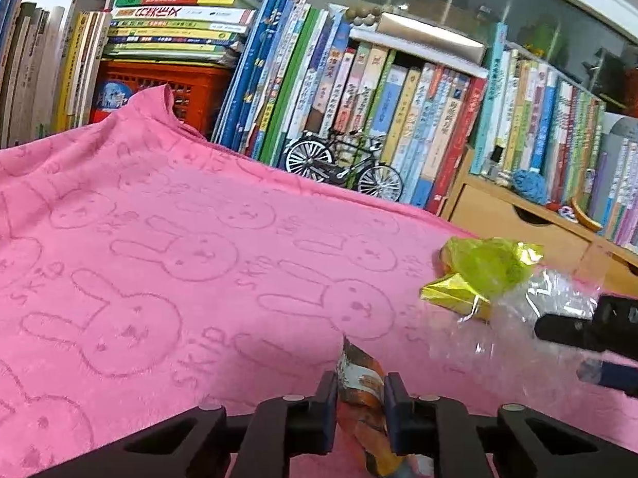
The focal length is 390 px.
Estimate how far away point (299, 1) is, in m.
0.406
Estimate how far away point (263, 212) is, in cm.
39.1
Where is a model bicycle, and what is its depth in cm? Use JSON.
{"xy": [310, 155], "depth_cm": 51.4}
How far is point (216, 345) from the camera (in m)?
0.217
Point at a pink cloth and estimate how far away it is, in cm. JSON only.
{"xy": [136, 269], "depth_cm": 24.6}
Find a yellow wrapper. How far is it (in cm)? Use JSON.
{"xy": [482, 269], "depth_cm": 36.3}
